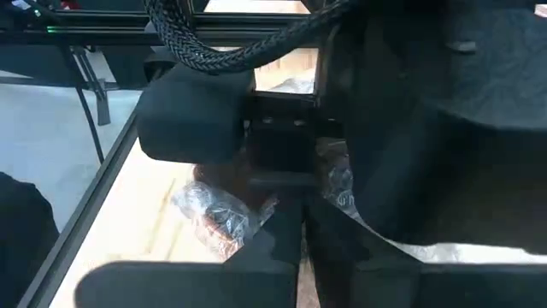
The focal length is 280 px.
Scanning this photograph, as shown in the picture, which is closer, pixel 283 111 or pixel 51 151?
pixel 283 111

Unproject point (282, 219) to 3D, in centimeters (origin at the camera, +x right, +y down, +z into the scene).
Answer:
(0.3, 1.8, 7.9)

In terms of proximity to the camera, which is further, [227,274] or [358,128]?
[358,128]

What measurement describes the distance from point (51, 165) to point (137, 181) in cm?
115.7

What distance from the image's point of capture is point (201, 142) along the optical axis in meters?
0.110

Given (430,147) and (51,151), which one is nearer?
(430,147)

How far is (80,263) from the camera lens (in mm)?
182

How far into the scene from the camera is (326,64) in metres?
0.116

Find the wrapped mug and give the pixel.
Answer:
[224, 220]

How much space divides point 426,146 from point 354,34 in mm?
54

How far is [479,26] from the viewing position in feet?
0.235

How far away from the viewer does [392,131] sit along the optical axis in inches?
3.03

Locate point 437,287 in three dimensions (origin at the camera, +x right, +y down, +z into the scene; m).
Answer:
(0.021, 0.017, 0.035)

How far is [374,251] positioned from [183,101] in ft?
0.279

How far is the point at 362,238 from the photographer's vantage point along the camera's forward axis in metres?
0.067

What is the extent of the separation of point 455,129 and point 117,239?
0.209 meters

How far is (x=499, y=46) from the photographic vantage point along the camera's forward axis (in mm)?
67

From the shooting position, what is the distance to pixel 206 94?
11.0cm
